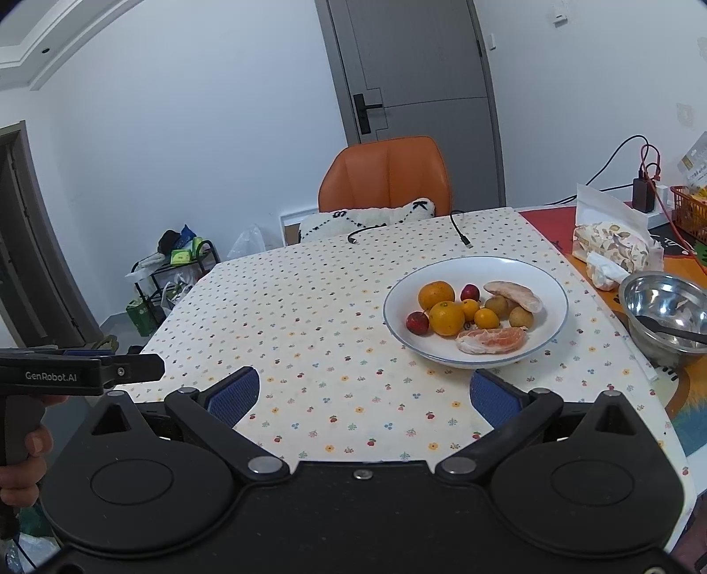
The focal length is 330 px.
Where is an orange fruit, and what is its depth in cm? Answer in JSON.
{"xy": [447, 317], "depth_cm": 34.0}
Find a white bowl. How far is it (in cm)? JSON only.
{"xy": [462, 272], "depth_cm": 42.5}
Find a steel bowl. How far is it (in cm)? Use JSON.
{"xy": [641, 288], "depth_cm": 28.1}
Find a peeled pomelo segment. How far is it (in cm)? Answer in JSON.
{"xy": [480, 341], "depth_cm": 30.7}
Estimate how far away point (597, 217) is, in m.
0.388
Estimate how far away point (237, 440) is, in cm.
6.3
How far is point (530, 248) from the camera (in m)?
0.499
